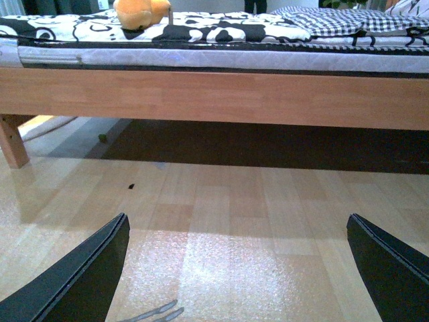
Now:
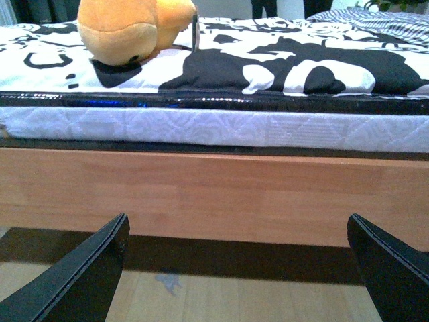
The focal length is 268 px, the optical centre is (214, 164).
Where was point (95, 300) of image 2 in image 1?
on the gripper
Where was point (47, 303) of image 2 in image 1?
on the gripper
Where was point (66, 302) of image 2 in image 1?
on the gripper
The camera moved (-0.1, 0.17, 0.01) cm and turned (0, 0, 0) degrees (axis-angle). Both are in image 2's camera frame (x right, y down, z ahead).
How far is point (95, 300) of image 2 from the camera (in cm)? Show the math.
In image 1: it moves with the camera, so can't triangulate
Depth ~ 7.4 cm
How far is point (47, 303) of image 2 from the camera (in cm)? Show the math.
In image 1: it moves with the camera, so can't triangulate
Depth ~ 5.9 cm
